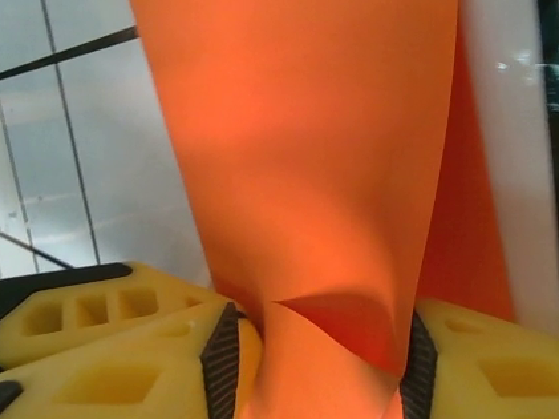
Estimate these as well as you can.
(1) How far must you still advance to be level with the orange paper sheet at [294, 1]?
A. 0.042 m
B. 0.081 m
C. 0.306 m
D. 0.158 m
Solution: A
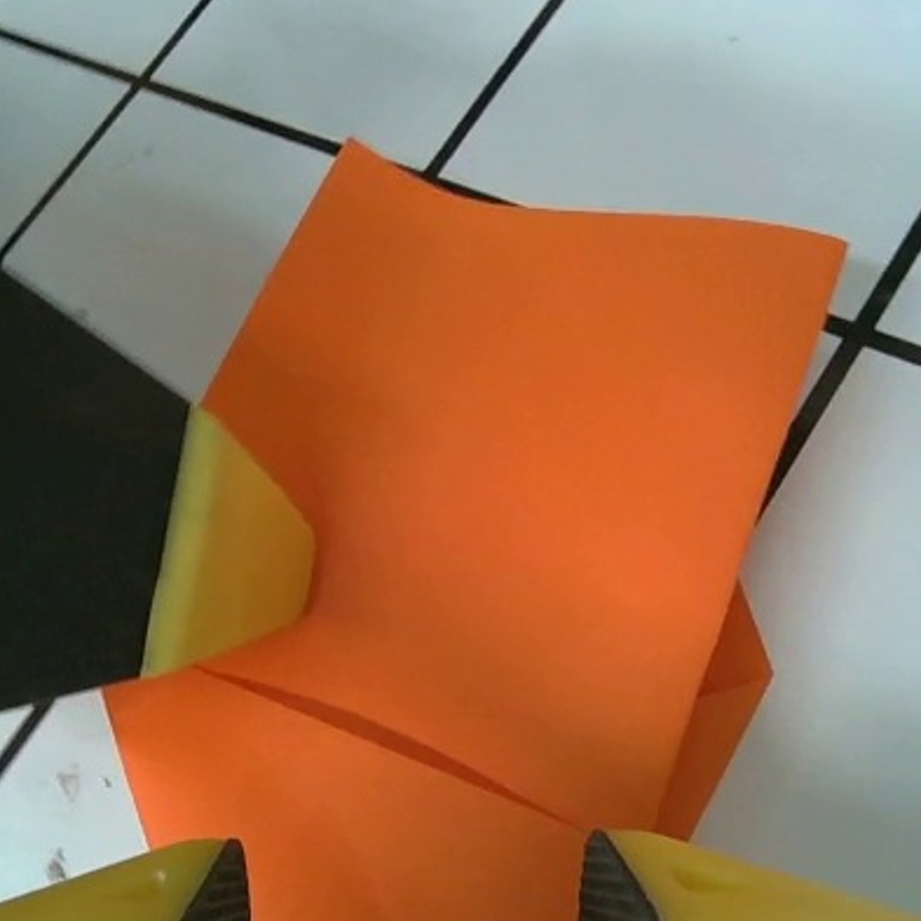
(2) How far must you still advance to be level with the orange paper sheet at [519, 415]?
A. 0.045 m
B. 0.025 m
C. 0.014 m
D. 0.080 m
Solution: D
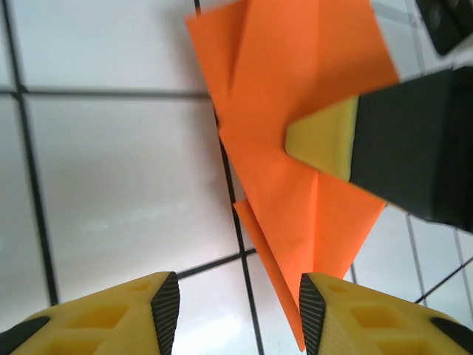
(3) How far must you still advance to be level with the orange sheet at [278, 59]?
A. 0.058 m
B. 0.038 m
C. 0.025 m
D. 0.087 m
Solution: D
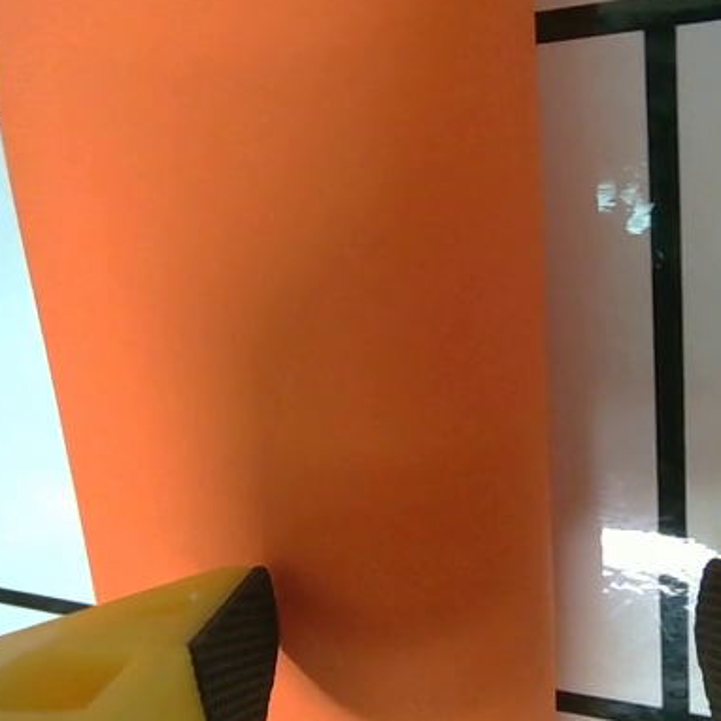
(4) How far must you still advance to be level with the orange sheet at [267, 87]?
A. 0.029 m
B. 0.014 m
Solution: A
